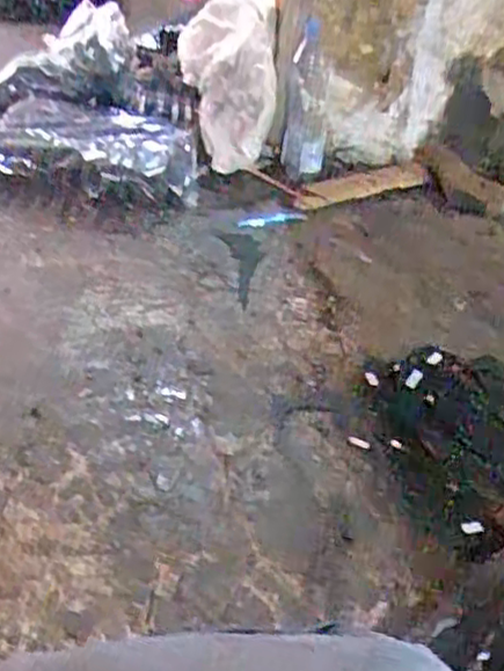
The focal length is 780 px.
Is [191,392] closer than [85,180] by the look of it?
Yes

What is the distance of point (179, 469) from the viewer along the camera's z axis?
95.0 centimetres

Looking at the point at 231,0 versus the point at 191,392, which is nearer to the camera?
the point at 191,392

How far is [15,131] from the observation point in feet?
4.750

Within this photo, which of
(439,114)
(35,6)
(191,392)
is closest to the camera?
(191,392)

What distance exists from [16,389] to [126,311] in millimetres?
234

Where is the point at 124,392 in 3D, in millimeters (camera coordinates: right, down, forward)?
(-175, 78, 1060)

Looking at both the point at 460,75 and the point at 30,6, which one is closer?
the point at 460,75

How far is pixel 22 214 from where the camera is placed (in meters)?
1.328

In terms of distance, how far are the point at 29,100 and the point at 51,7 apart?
1.952 feet

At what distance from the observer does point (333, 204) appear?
4.765ft

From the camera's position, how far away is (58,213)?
1364mm

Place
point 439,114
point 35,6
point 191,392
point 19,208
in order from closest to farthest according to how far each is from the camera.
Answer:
1. point 191,392
2. point 19,208
3. point 439,114
4. point 35,6

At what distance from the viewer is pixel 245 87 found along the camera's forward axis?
1509 millimetres

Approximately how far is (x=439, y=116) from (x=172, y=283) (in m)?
0.637

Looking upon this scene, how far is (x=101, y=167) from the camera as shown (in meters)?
1.419

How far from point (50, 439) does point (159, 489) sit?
159mm

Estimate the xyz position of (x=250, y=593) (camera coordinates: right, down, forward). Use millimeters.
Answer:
(-1, 280, 841)

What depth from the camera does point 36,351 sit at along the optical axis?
109.9 cm

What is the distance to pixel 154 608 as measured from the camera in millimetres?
822

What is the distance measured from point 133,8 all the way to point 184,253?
1267 millimetres

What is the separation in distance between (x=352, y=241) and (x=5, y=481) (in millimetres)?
774

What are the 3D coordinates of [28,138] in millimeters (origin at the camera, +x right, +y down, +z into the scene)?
(-414, -365, 1430)
